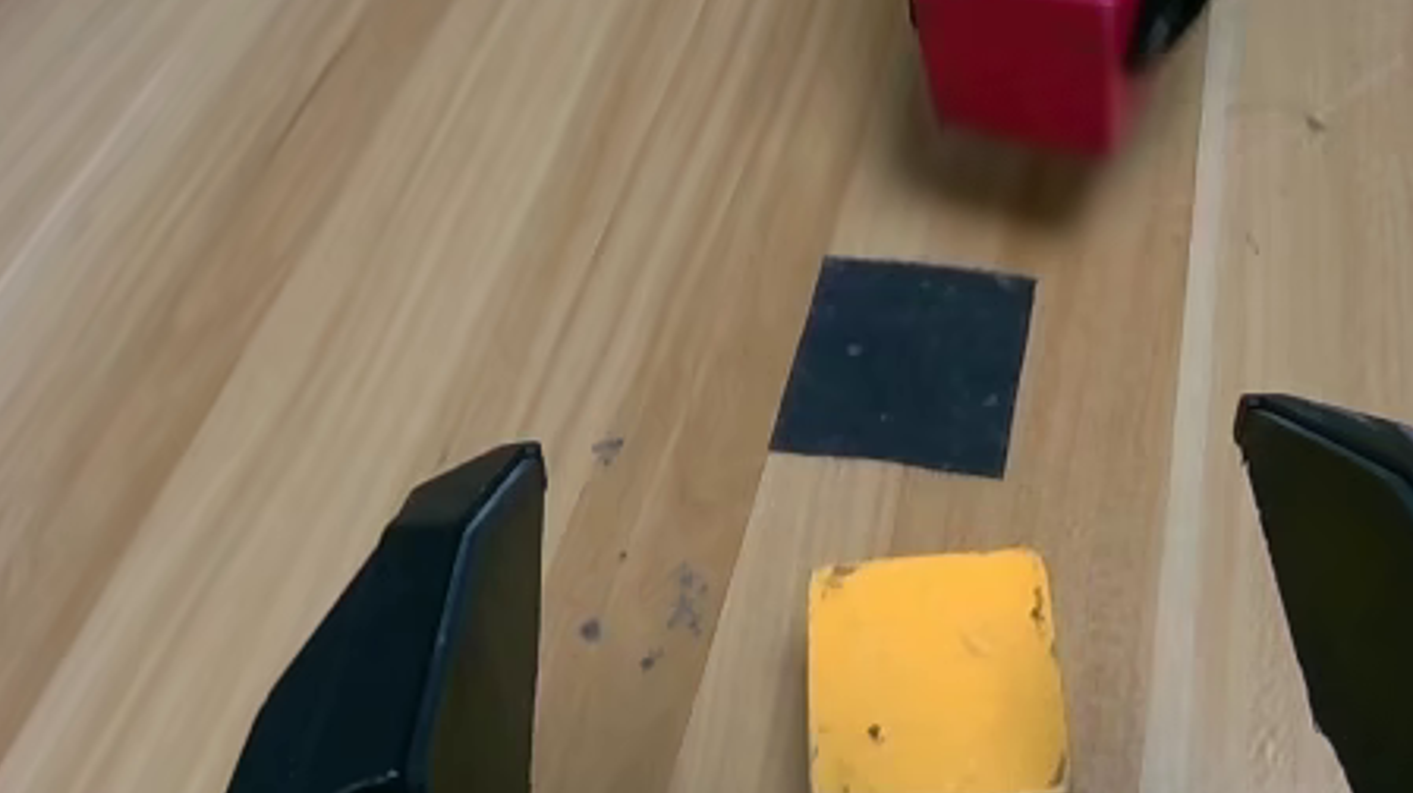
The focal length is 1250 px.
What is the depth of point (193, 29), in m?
0.382
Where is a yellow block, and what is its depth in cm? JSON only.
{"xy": [936, 690], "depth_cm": 19.3}
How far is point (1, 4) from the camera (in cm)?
40.2
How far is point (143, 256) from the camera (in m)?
0.328
